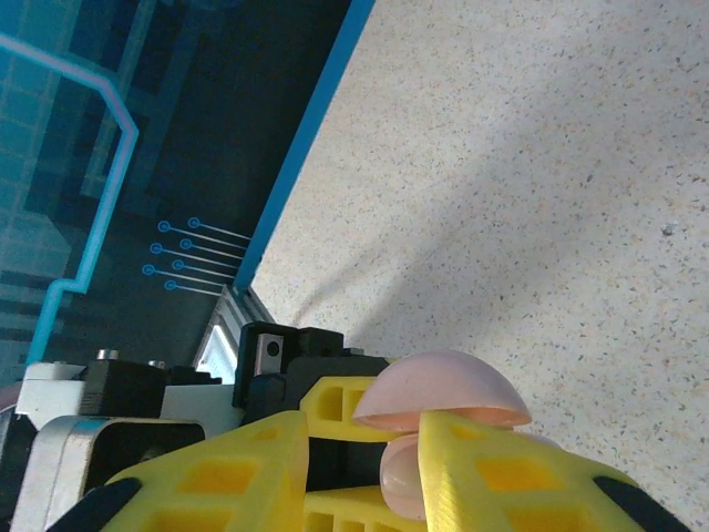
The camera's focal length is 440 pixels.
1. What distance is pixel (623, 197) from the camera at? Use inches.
It's roughly 11.2 in from the lens.
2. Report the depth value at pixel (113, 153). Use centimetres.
57.1 cm from the camera.
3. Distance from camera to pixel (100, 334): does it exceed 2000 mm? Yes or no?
No
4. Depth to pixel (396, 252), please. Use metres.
Estimated at 0.438 m.
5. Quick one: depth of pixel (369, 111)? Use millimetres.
526 mm from the camera.
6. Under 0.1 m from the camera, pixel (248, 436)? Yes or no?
Yes
